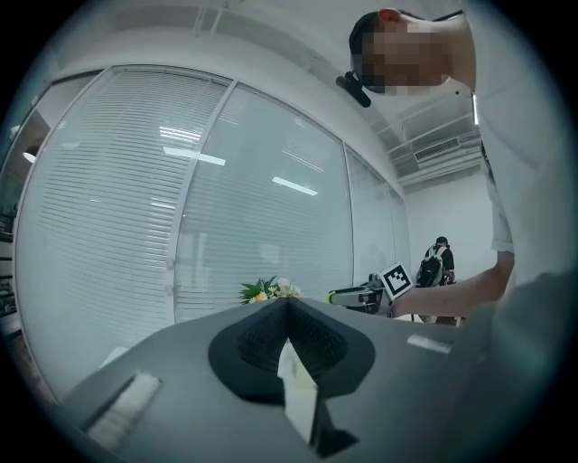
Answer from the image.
### Next: the point at 254,124 or the flowers, which is closer to the camera? Answer "none" if you can't see it.
It's the flowers.

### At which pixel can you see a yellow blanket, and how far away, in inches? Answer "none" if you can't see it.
none

